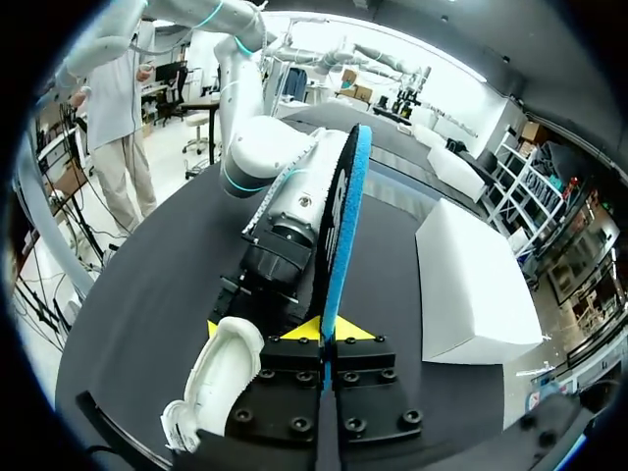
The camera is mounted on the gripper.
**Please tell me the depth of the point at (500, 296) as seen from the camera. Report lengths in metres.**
About 0.286 metres from the camera.

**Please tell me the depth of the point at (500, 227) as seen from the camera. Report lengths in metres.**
About 2.771 metres from the camera.

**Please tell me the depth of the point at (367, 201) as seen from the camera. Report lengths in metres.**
About 0.626 metres from the camera.

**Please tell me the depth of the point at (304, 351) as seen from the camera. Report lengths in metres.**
About 0.077 metres from the camera.

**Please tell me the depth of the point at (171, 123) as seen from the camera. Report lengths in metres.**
About 2.521 metres from the camera.

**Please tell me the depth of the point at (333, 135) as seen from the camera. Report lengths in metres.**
About 0.295 metres from the camera.

